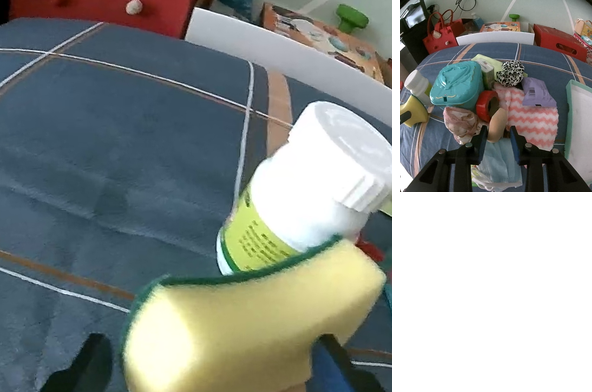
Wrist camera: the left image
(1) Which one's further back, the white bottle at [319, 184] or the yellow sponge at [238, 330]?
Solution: The white bottle.
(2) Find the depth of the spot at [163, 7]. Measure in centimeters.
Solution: 42.2 centimeters.
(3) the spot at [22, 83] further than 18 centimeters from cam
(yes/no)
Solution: Yes.
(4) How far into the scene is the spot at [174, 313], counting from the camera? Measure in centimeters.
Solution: 8.0 centimeters.
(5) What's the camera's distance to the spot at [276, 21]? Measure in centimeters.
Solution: 51.4 centimeters.
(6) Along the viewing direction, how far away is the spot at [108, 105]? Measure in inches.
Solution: 9.7 inches.
